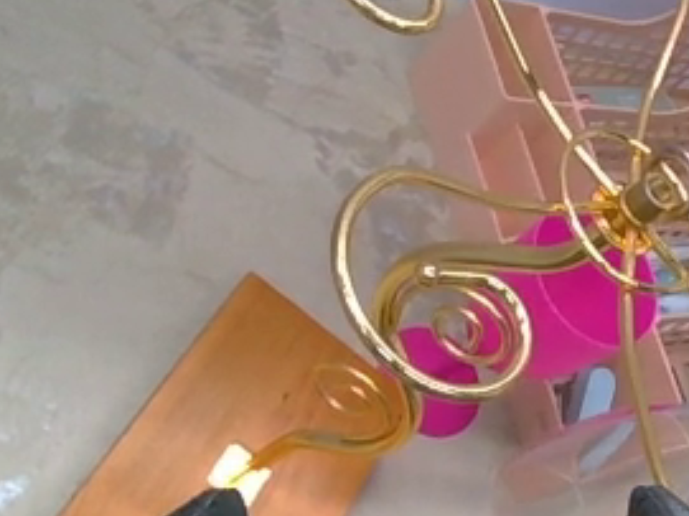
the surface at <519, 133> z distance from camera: 0.675 metres.
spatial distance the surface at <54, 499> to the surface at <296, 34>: 0.363 metres.
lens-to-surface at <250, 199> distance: 0.629 metres.
